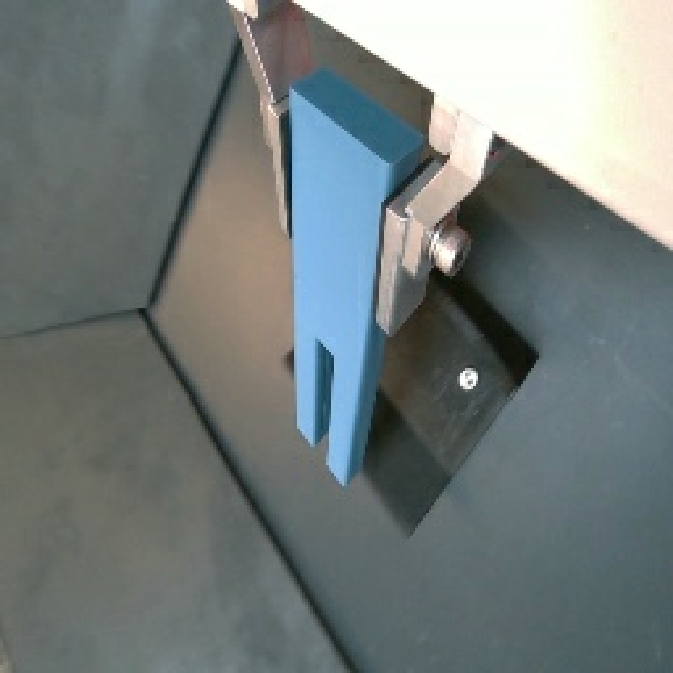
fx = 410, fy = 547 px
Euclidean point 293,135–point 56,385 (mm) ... 387
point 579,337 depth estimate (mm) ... 220
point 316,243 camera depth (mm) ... 140
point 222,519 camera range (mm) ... 352
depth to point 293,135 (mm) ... 126
